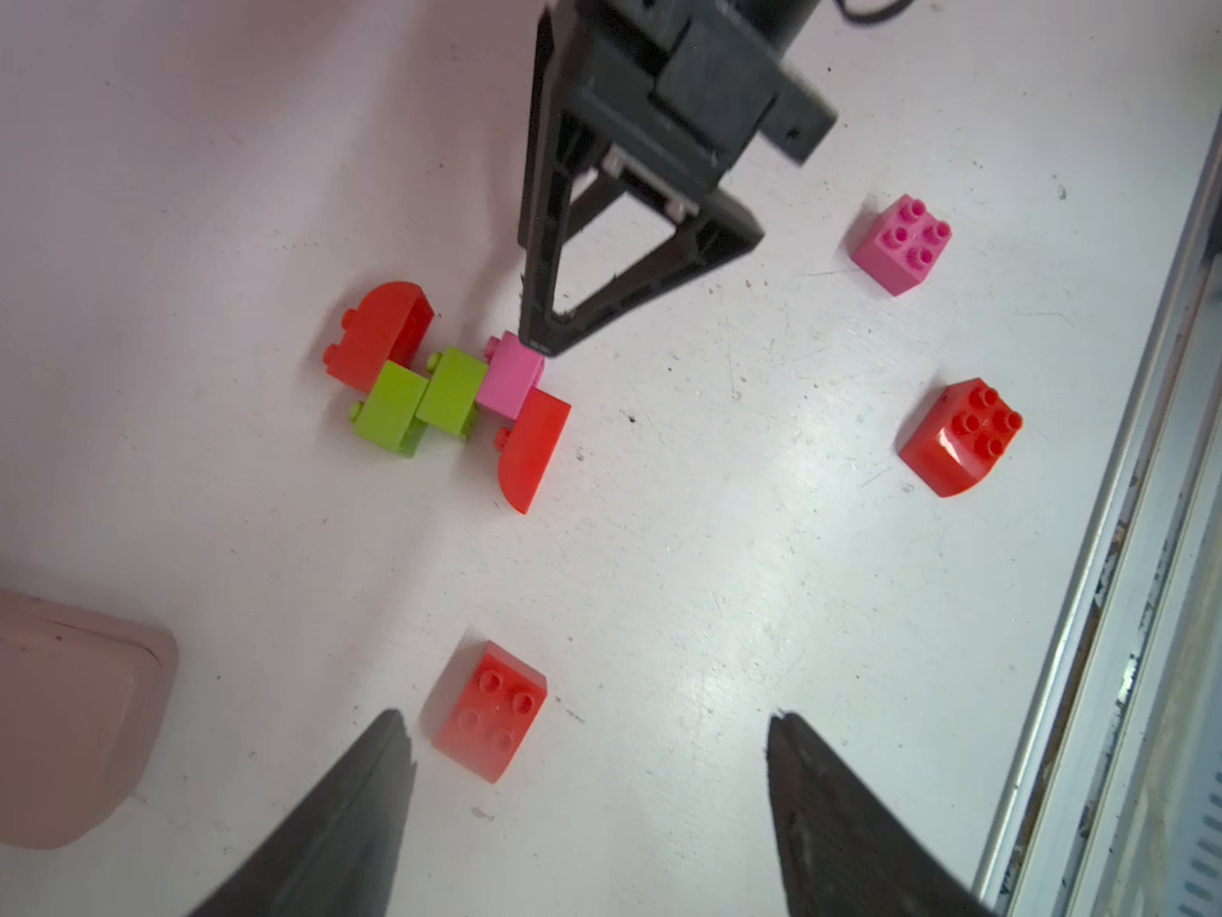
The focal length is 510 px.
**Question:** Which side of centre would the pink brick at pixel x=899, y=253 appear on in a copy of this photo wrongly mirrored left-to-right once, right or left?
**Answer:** Left

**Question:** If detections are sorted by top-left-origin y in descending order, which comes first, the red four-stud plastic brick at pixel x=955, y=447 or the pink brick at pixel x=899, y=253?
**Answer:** The red four-stud plastic brick

